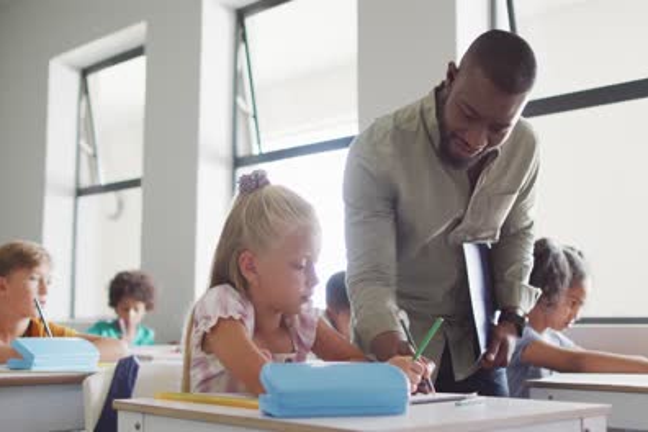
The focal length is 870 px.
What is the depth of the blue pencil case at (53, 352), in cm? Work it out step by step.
Endpoints: (8, 360), (99, 363)
Actual span: about 23.5 cm
Apparent span = sqrt((99 - 8)^2 + (363 - 360)^2) = 91 px
Distance from the camera = focal length * actual span / apparent span = 870 * 23.5 / 91 = 224.7 cm
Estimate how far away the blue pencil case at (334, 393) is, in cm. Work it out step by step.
Endpoints: (258, 397), (410, 395)
Actual span: about 18.1 cm
Apparent span = sqrt((410 - 258)^2 + (397 - 395)^2) = 152 px
Distance from the camera = focal length * actual span / apparent span = 870 * 18.1 / 152 = 103.6 cm
